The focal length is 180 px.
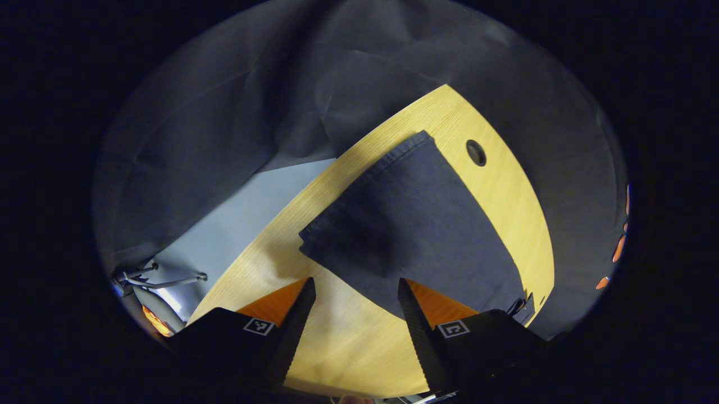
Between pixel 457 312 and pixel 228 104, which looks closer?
pixel 457 312

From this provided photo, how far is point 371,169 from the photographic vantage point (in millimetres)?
202

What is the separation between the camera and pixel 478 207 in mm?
244

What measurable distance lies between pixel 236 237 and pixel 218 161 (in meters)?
0.55

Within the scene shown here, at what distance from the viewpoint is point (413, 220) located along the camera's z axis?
20.4 cm

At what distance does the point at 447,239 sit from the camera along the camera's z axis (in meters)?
0.21

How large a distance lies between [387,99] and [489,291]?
0.61 m

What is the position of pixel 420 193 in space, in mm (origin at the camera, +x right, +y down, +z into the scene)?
(76, -17, 212)

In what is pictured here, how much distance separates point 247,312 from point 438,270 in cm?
21.5

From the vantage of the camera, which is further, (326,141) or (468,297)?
(326,141)

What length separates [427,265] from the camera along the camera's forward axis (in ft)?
0.66

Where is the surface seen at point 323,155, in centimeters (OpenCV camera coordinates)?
(-19.2, -31.1, 93.4)

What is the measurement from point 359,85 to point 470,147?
0.39m

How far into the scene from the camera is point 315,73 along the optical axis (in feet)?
1.24

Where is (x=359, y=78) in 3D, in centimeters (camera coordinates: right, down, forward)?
(0.2, -42.3, 40.3)

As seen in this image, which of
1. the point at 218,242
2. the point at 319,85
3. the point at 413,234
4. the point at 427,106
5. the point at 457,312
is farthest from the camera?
the point at 218,242

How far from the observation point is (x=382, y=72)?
358mm

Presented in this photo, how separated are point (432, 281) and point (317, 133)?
76.7 cm

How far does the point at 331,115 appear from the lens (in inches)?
23.11

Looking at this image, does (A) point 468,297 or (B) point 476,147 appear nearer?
(A) point 468,297

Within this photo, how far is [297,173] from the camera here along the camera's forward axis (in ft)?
3.15

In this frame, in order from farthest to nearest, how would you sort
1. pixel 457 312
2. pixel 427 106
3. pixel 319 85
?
pixel 319 85 > pixel 427 106 > pixel 457 312

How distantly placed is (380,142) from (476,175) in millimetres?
187
